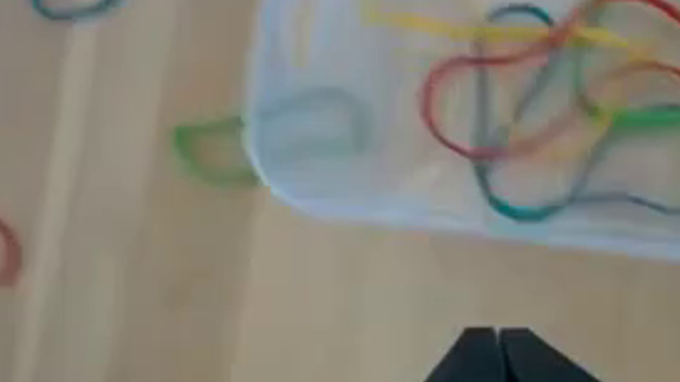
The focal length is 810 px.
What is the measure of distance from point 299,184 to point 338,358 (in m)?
0.07

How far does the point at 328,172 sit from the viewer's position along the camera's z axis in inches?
11.69

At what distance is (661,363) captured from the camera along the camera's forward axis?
0.25 m

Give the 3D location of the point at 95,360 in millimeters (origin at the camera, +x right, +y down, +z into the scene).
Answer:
(-95, 67, 318)

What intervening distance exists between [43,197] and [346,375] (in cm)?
14.6

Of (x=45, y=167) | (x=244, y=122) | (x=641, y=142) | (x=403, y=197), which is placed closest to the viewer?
(x=641, y=142)

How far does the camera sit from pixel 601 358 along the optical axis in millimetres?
259

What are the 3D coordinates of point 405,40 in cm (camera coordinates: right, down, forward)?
(2.4, -5.4, 29.2)

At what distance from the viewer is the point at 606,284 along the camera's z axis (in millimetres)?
262

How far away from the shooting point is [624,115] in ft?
0.87

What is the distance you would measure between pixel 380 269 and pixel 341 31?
0.09 m

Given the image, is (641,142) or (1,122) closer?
(641,142)

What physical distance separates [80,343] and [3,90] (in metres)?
0.11

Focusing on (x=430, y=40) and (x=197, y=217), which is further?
(x=197, y=217)

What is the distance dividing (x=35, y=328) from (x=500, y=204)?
0.628ft

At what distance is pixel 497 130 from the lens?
27.7 cm

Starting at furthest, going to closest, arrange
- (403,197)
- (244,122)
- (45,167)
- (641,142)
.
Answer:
(45,167), (244,122), (403,197), (641,142)

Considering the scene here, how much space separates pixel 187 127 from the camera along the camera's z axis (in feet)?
1.04

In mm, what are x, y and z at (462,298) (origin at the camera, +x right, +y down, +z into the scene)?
(43, 38, 276)

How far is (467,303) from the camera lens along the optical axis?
276mm

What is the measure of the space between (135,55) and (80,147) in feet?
0.14

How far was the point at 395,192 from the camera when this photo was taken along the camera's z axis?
28.7 centimetres

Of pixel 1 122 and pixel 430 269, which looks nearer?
pixel 430 269
